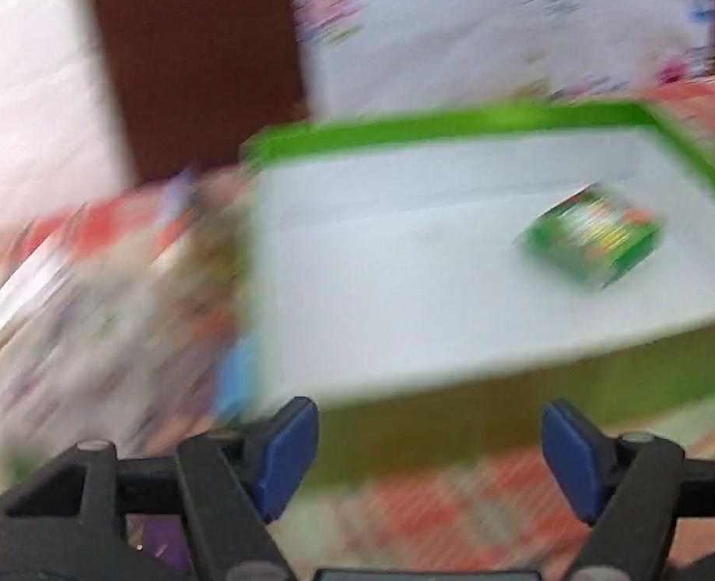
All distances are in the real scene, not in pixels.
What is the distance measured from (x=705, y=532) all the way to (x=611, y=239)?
18.2cm

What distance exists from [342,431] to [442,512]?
0.062m

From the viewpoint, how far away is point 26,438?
0.172 m

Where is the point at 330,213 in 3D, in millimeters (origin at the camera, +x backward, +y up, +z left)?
(-375, 49, 18)

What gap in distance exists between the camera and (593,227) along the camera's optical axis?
0.329 meters

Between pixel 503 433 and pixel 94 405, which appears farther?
pixel 503 433

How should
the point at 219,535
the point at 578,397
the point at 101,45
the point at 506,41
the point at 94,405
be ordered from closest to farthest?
the point at 219,535 → the point at 94,405 → the point at 578,397 → the point at 101,45 → the point at 506,41

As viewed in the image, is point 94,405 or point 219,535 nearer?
point 219,535

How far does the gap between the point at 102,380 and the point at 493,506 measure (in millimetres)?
156

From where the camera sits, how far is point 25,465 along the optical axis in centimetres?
17.4

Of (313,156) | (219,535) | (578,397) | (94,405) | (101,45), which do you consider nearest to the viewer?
(219,535)

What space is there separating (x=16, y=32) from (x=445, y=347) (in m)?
0.388

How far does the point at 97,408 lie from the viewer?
0.604 ft

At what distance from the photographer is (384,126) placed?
346 mm

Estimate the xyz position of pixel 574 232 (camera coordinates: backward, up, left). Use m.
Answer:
(-0.327, 0.034, -0.128)

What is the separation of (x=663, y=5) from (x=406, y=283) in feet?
1.473

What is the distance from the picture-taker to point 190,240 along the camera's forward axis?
0.300m

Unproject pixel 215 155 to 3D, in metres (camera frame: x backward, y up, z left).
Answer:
(-0.461, 0.109, 0.117)

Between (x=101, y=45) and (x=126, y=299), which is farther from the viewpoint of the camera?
(x=101, y=45)

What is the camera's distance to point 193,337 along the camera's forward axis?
0.272 metres

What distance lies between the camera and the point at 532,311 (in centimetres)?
30.7

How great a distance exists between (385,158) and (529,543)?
0.795 feet

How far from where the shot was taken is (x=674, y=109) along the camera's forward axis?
0.490 m
